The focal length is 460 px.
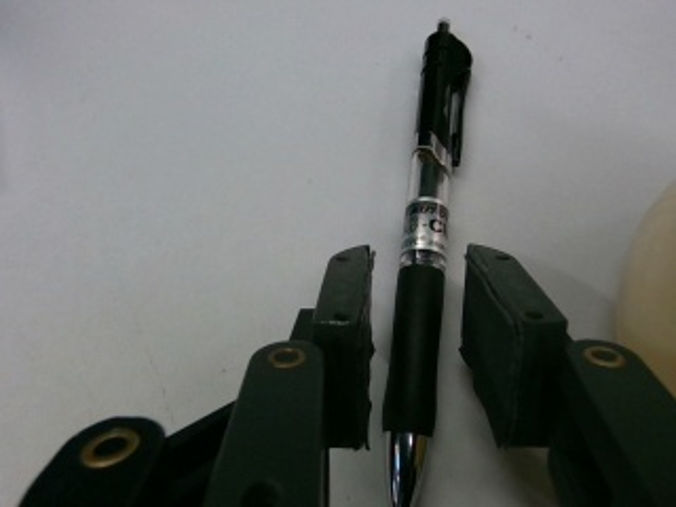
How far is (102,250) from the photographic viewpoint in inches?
5.69

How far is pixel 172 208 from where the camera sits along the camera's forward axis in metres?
0.15

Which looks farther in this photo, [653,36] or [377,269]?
[653,36]

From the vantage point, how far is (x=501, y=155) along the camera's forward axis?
13.3 cm

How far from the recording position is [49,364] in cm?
13.0

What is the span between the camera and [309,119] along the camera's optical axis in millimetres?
154

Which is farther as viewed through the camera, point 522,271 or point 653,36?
point 653,36

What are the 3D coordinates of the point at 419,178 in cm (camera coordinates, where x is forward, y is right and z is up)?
(11.8, 2.1, 1.9)

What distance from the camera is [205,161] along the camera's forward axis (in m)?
0.15

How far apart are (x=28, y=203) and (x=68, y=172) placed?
0.02m

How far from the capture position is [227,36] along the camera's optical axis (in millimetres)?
183

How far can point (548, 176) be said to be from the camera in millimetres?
127

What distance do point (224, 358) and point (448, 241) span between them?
0.07 m

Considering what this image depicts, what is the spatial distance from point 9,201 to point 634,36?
217 millimetres

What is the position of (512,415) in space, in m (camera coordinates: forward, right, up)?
(0.069, 0.027, -0.025)

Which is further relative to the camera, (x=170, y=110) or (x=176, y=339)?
(x=170, y=110)

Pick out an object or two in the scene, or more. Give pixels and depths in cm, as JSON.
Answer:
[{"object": "black pen", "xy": [425, 254], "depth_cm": 9.5}]
